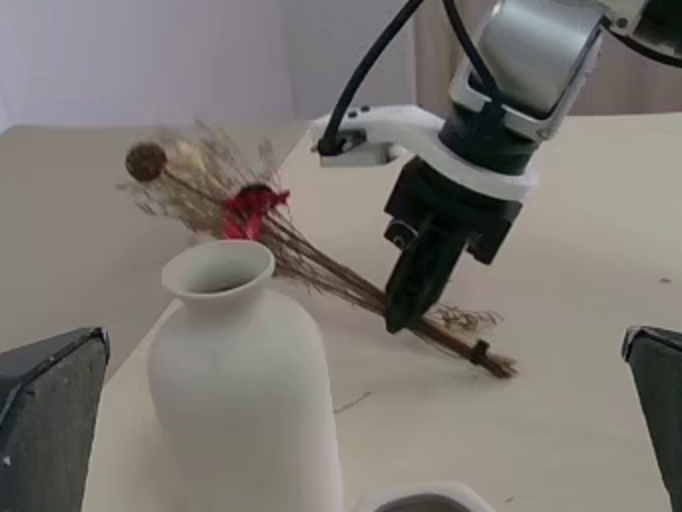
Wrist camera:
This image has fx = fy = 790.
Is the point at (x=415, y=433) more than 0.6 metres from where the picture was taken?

No.

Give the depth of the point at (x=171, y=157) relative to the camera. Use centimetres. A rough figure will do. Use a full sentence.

Relative to the camera, the point at (x=171, y=157) sits at a depth of 43 centimetres.

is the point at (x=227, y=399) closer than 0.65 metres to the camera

Yes.

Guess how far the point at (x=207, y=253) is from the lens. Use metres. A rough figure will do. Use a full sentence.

The point at (x=207, y=253) lies at roughly 0.32 metres from the camera.

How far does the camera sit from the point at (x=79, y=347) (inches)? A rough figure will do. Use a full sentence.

The distance from the camera to the point at (x=79, y=347) is 4 inches.

